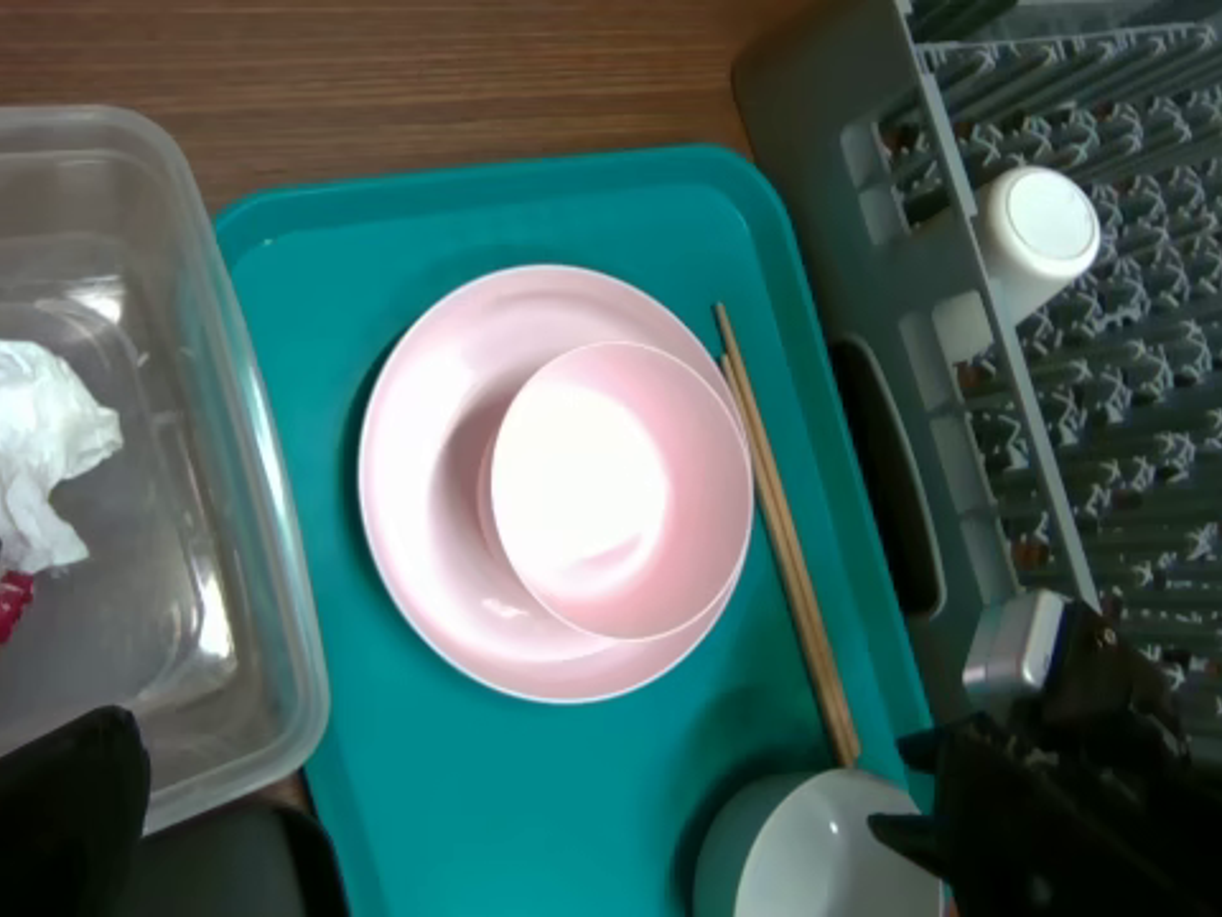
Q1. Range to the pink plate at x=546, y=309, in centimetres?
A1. 36.6 cm.

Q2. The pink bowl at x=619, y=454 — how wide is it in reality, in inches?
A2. 4.4 in.

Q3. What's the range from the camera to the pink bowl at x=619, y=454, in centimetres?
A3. 37.9 cm.

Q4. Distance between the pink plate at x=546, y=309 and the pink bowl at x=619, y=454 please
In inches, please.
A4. 2.9 in.

